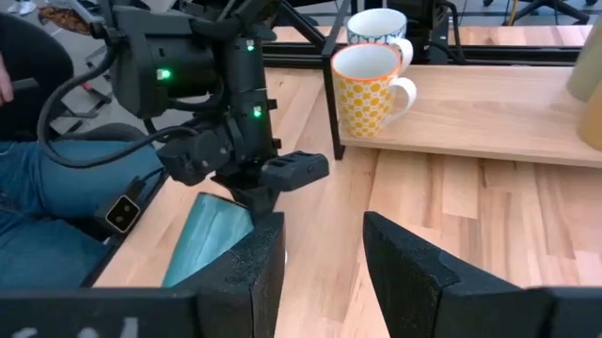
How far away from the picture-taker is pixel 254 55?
0.278 metres

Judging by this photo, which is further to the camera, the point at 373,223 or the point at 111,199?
the point at 111,199

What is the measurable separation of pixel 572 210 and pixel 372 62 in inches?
12.08

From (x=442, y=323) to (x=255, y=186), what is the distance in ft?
0.834

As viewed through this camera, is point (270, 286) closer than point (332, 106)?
Yes

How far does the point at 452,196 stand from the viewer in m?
0.410

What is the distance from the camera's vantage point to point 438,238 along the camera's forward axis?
1.239 ft

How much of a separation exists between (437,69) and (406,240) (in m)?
0.511

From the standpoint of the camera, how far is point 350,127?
424 mm

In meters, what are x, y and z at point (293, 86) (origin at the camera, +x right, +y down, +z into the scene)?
(-0.012, -0.171, 0.624)

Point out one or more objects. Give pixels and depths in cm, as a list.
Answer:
- yellow-patterned mug (368, 89): 36.1 cm
- blue-and-white patterned mug (376, 25): 42.9 cm

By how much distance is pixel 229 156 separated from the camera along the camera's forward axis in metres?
0.285

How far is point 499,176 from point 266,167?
1.125ft

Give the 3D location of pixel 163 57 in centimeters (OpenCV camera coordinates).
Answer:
(-10.1, -8.4, 22.6)

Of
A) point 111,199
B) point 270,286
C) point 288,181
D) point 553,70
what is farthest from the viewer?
point 553,70

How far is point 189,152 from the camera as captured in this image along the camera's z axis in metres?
0.255

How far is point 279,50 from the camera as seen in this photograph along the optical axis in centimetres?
69.4

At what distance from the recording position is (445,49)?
1.861 ft
